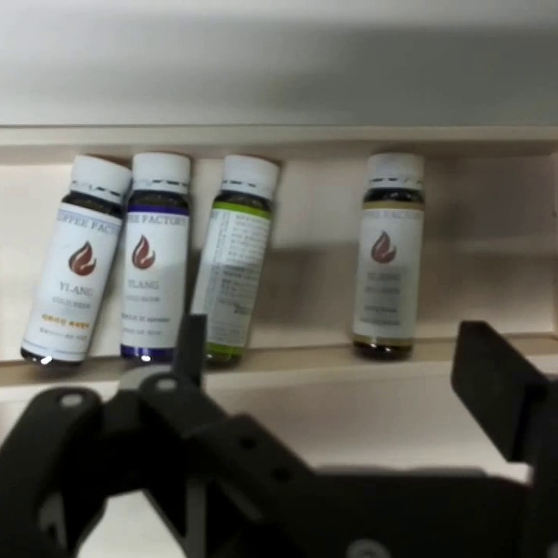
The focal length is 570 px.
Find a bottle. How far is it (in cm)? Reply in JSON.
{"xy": [91, 210], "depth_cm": 20.7}
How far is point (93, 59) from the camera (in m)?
0.224
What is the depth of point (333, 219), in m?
0.235
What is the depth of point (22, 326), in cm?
22.2
